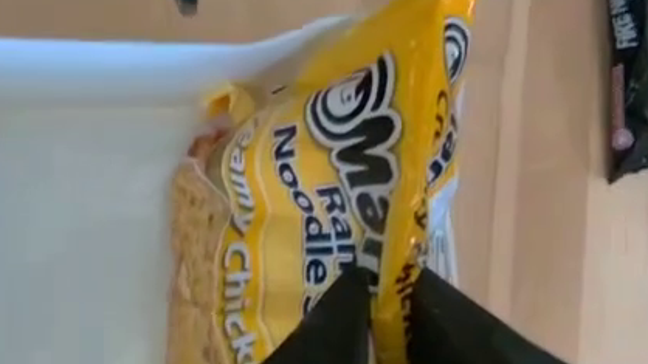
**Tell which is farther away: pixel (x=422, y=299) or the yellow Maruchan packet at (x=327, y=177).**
the yellow Maruchan packet at (x=327, y=177)

